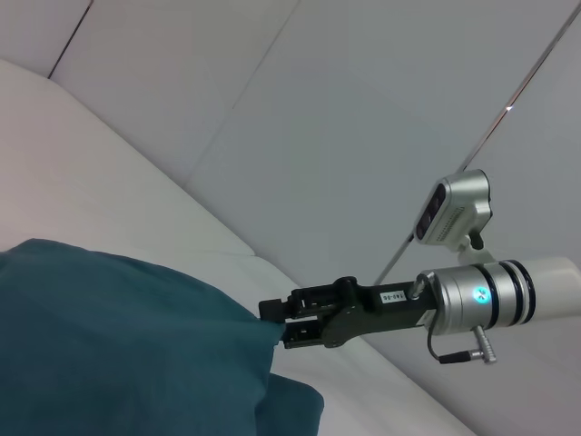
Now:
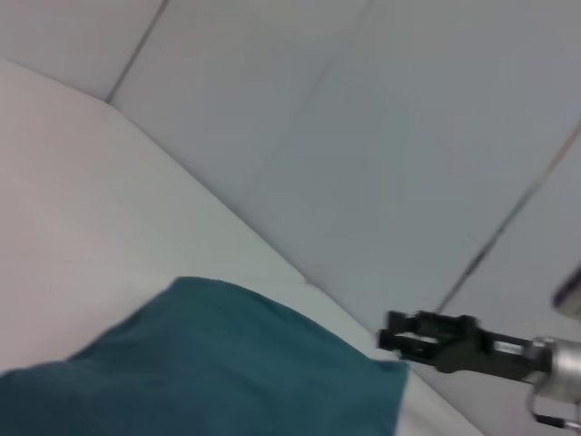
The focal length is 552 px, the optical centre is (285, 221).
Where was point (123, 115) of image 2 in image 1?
[64, 91]
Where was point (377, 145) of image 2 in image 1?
[322, 118]
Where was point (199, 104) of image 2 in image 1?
[142, 78]
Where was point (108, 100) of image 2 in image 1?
[49, 75]
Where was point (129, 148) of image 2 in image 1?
[70, 124]
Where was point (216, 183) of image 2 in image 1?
[163, 158]
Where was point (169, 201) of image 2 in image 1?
[112, 176]
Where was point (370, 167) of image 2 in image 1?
[316, 139]
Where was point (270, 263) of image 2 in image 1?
[218, 237]
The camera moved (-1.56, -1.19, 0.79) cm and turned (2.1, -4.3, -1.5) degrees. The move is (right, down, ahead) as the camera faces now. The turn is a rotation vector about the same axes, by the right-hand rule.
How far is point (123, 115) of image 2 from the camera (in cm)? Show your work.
In image 1: (64, 91)
Lens distortion: small
With the camera's turn undone = (64, 91) rotated by (-2.1, 4.3, 1.5) degrees = (115, 110)
Disparity in x = 115 − 123 = -8 px, too small to triangulate
Estimated depth ≈ 114.3 cm
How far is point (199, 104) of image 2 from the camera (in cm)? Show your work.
In image 1: (142, 78)
Lens distortion: small
With the camera's turn undone = (142, 78) rotated by (-2.1, 4.3, 1.5) degrees = (190, 98)
Disparity in x = 190 − 199 = -9 px, too small to triangulate
Estimated depth ≈ 108.1 cm
